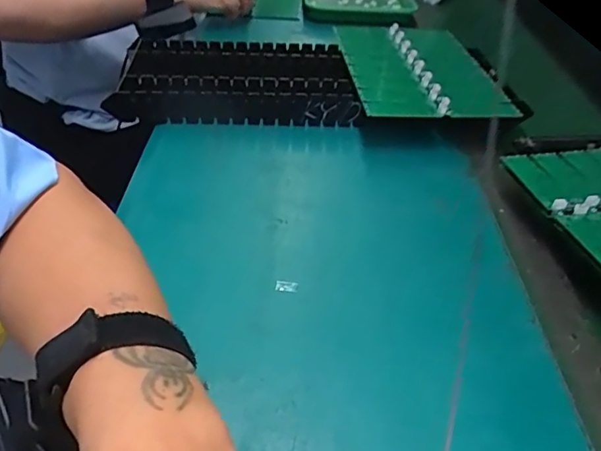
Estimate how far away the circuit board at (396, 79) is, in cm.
58.9
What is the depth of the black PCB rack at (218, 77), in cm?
55.6
